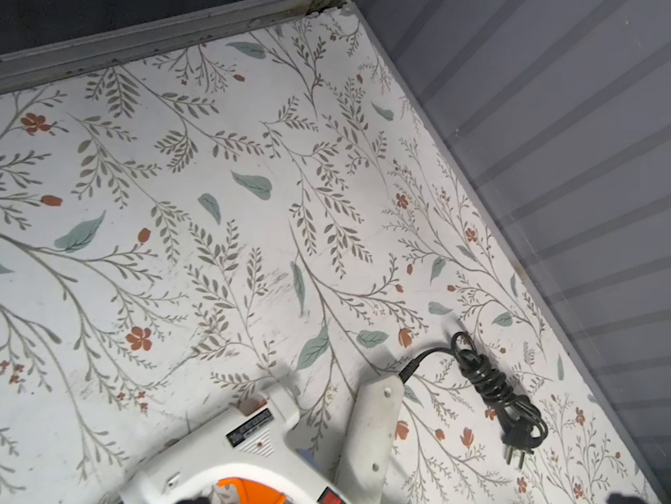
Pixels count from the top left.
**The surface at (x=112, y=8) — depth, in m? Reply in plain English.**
The camera is separated from the surface at (x=112, y=8) by 0.370 meters.

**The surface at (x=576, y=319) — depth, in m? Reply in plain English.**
The camera is separated from the surface at (x=576, y=319) by 0.484 meters.

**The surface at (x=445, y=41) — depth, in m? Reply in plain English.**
The camera is separated from the surface at (x=445, y=41) by 0.449 meters.

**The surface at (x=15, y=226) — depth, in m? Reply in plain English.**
The camera is separated from the surface at (x=15, y=226) by 0.275 meters.

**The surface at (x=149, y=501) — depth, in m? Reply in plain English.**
The camera is separated from the surface at (x=149, y=501) by 0.236 meters.

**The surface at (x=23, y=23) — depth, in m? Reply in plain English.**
The camera is separated from the surface at (x=23, y=23) by 0.334 meters.

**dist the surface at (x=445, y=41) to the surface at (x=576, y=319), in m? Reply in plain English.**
The estimated distance from the surface at (x=576, y=319) to the surface at (x=445, y=41) is 0.350 meters.

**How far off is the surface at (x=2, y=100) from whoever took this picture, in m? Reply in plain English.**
From the viewpoint of this photo, the surface at (x=2, y=100) is 0.293 meters away.

